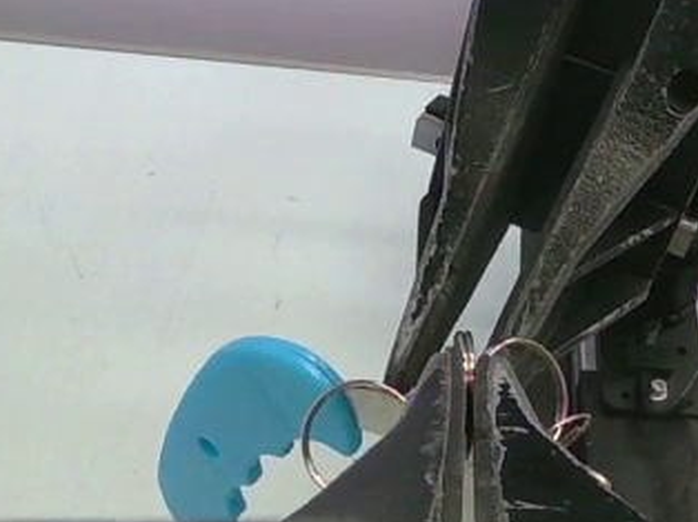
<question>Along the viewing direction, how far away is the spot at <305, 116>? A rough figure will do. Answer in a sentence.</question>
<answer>The range from the camera to the spot at <305, 116> is 747 mm.</answer>
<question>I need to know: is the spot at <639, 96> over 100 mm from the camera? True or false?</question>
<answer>True.</answer>
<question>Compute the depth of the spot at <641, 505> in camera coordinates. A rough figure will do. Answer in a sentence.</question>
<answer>In camera coordinates, the spot at <641, 505> has a depth of 482 mm.</answer>
